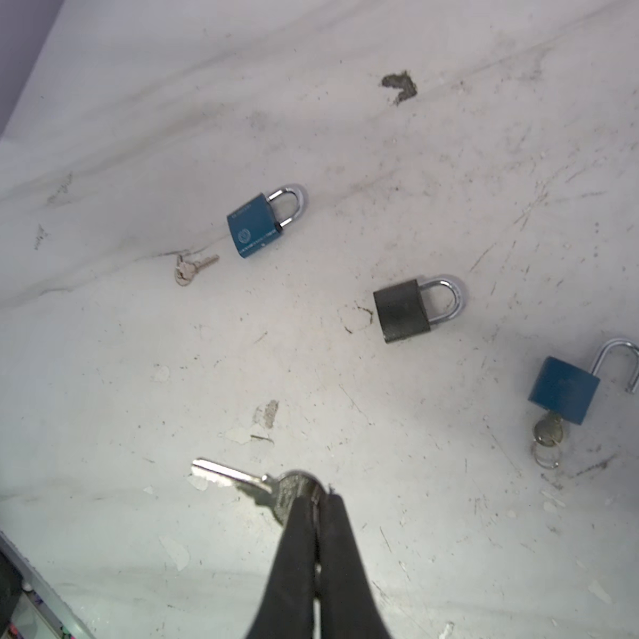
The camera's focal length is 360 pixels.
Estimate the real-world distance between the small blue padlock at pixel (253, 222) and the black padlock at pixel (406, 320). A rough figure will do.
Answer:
13 centimetres
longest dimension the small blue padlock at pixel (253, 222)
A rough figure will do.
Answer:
6 centimetres
